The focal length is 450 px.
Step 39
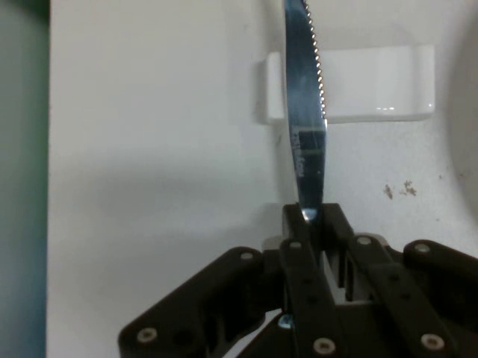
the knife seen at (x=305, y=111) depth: 7 inches.
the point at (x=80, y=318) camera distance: 10 inches.
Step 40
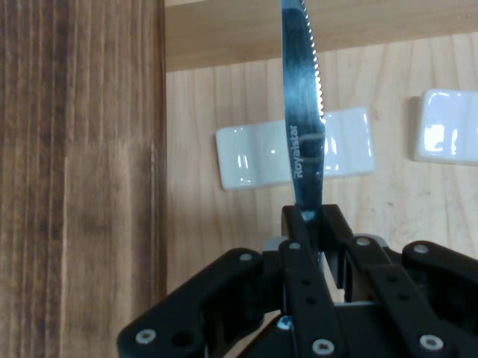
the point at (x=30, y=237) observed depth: 9 inches.
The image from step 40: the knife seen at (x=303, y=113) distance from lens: 7 inches.
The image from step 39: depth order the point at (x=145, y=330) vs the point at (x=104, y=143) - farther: The point at (x=104, y=143).
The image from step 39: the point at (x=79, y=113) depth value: 10 inches.
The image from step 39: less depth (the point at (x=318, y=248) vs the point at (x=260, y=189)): The point at (x=318, y=248).
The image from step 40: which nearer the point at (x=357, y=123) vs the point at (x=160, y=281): The point at (x=160, y=281).
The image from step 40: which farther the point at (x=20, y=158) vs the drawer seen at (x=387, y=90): The drawer seen at (x=387, y=90).
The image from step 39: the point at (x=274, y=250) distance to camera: 6 inches.
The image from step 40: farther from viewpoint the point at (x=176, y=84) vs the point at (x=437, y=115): The point at (x=176, y=84).
